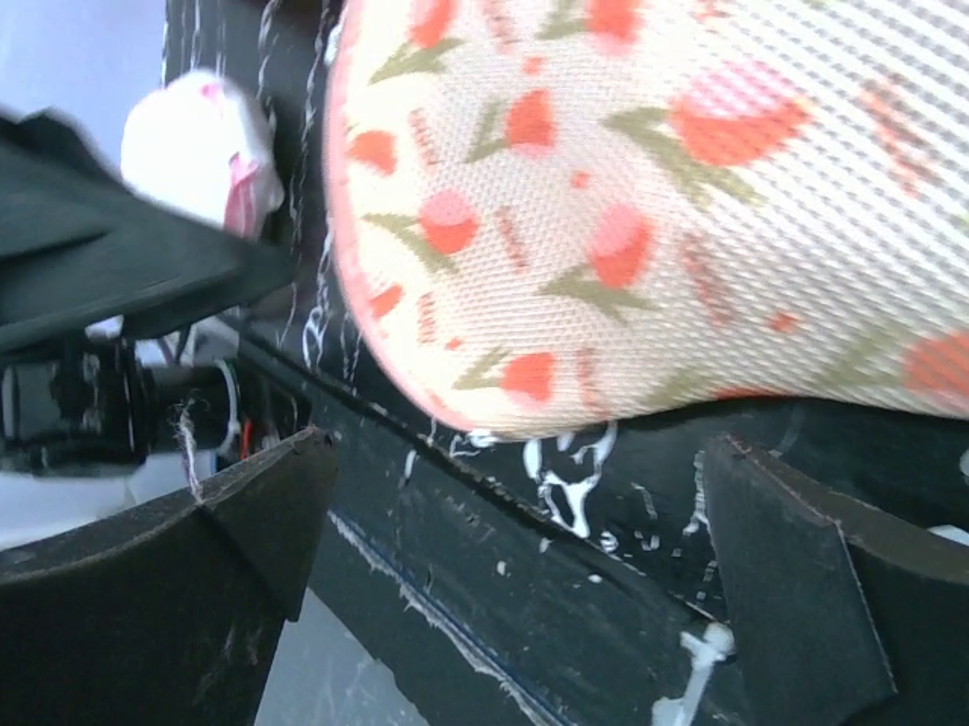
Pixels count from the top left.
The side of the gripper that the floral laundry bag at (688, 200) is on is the right.
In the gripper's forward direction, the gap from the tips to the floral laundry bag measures 4 cm.
